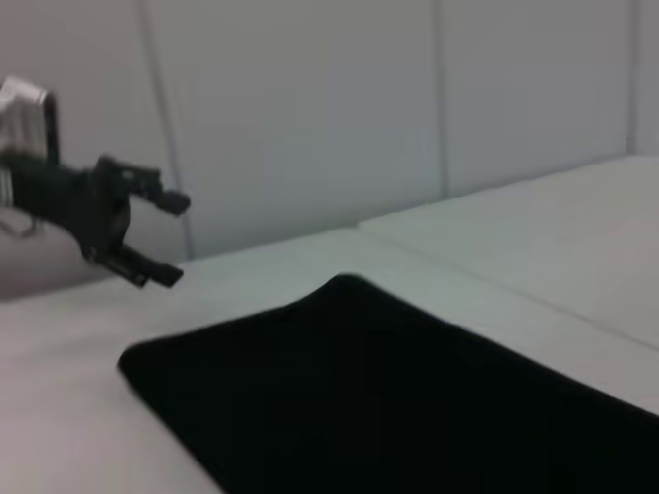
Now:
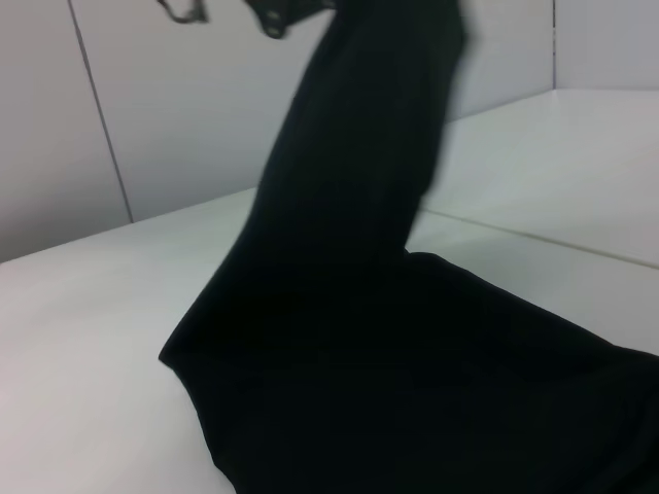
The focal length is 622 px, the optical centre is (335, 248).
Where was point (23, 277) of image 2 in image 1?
[82, 309]
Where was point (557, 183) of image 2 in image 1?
[632, 266]
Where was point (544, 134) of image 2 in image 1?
[619, 205]
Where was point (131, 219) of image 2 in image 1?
[191, 256]
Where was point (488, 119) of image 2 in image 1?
[560, 182]
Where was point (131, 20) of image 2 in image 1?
[212, 64]
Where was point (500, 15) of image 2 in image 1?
[582, 77]
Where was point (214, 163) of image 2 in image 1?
[278, 206]
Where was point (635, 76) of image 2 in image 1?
out of view
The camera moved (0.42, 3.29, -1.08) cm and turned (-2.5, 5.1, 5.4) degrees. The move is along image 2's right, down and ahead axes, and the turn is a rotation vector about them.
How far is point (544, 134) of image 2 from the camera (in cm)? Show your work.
In image 1: (619, 205)
Lens distortion: small
Without the rotation = (619, 205) rotated by (2.5, -5.1, -5.4) degrees = (549, 156)
Parallax in y = 156 - 134 = 22 px
Pixels from centre = 156 - 248 = -92 px
Depth = (focal length * move down - pixels from centre * move ahead) / parallax = (622 * 3.29 - (-92) * (-1.08)) / 22 = (2046.38 - 99.36) / 22 = 1947.02 / 22 = 88.5 cm
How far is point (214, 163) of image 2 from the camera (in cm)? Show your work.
In image 1: (278, 206)
Lens distortion: small
Without the rotation = (278, 206) rotated by (2.5, -5.1, -5.4) degrees = (216, 186)
Parallax in y = 186 - 163 = 23 px
Pixels from centre = 186 - 248 = -62 px
Depth = (focal length * move down - pixels from centre * move ahead) / parallax = (622 * 3.29 - (-62) * (-1.08)) / 23 = (2046.38 - 66.96) / 23 = 1979.42 / 23 = 86.1 cm
